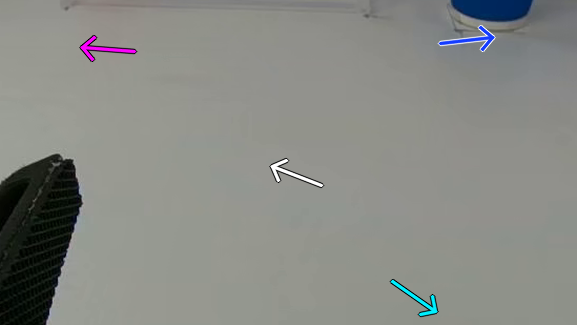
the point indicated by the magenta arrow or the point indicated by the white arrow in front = the point indicated by the white arrow
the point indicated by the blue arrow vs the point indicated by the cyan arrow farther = the point indicated by the blue arrow
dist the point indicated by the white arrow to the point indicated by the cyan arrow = 0.12 meters
